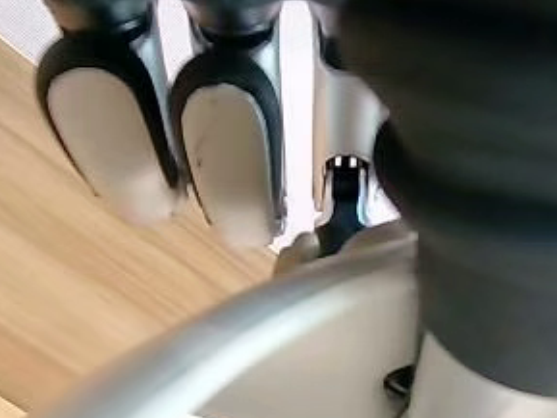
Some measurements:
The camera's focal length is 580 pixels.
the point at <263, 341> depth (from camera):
0.073 metres.
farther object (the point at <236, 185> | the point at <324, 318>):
The point at <236, 185>.
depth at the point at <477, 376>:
0.067 metres.
